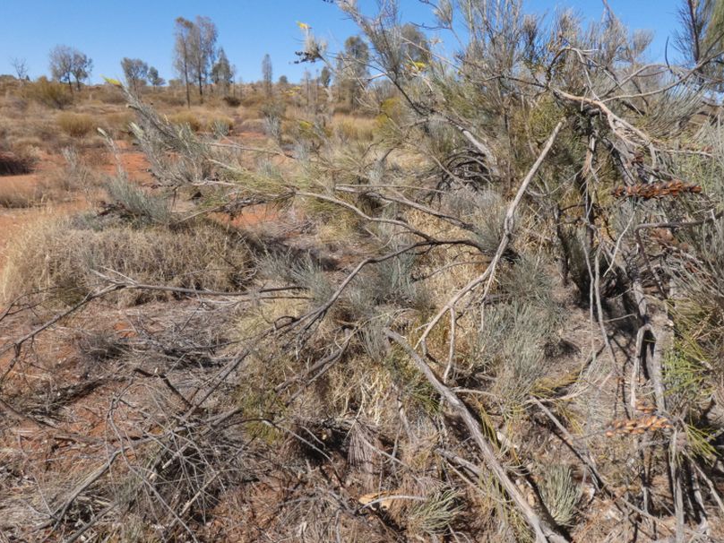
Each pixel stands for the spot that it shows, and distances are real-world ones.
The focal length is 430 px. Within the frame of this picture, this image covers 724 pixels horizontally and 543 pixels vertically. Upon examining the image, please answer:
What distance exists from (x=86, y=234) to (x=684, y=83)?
474 centimetres

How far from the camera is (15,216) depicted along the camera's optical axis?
6611 millimetres

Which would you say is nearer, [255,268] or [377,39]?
[377,39]

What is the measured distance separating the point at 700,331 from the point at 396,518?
1437 mm

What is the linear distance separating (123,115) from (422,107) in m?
18.6

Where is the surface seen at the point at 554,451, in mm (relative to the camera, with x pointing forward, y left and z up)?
(2053, -933, -871)

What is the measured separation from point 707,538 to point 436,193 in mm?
3392

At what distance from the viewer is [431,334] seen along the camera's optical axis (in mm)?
2382

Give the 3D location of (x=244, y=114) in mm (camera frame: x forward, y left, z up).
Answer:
(23344, 6301, 8447)

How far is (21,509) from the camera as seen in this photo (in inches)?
74.9

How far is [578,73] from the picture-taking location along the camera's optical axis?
2.62 metres

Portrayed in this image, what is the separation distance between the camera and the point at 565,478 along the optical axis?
71.1 inches

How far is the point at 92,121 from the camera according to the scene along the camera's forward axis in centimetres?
1590

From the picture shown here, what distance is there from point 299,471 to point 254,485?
0.75ft

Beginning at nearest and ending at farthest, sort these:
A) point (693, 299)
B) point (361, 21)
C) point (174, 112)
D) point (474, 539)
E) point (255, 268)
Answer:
point (693, 299), point (474, 539), point (361, 21), point (255, 268), point (174, 112)

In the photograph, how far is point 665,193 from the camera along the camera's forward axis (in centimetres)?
115

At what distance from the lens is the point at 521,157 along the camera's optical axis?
304 cm

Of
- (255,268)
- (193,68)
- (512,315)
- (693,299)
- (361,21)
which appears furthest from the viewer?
(193,68)

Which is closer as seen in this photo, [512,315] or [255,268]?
[512,315]

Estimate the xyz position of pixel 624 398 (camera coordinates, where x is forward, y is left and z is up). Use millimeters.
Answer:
(2049, -1283, -618)

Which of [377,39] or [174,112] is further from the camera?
[174,112]

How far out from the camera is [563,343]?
2.48m

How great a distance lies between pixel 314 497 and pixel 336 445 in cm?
34
